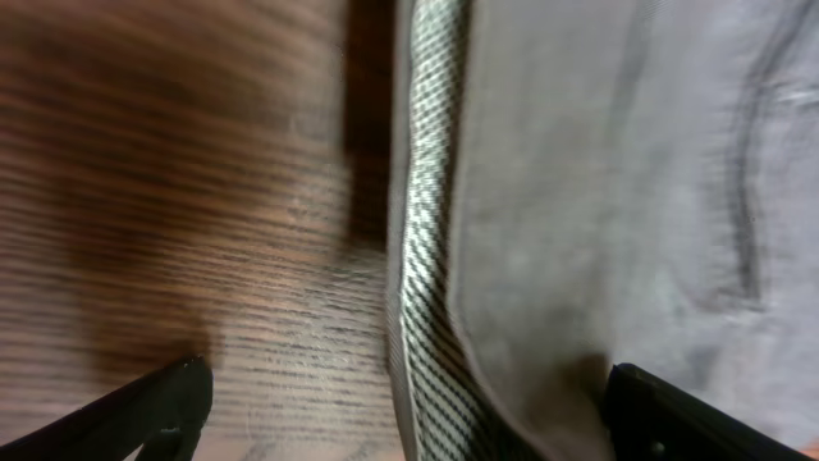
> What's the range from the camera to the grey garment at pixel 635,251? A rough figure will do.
5 in.
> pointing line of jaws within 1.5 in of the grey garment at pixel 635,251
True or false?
False.
